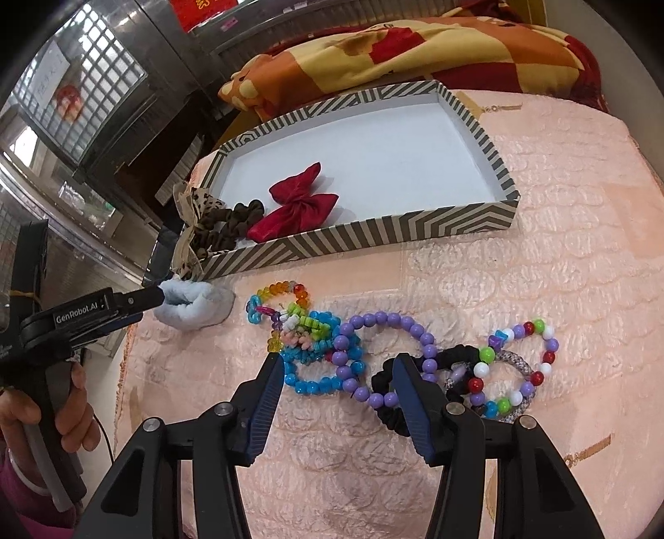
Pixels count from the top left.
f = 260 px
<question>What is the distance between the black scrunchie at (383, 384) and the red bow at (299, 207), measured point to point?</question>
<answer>Best guess: 15.9 centimeters.</answer>
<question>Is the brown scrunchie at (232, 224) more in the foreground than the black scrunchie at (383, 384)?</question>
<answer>nope</answer>
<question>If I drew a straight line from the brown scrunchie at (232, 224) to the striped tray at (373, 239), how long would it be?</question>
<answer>roughly 14.7 centimeters</answer>
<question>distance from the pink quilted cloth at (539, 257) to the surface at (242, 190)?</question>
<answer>The distance is about 33.1 centimeters.</answer>
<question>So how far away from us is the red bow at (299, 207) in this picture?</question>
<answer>The depth is 21.4 centimeters.</answer>
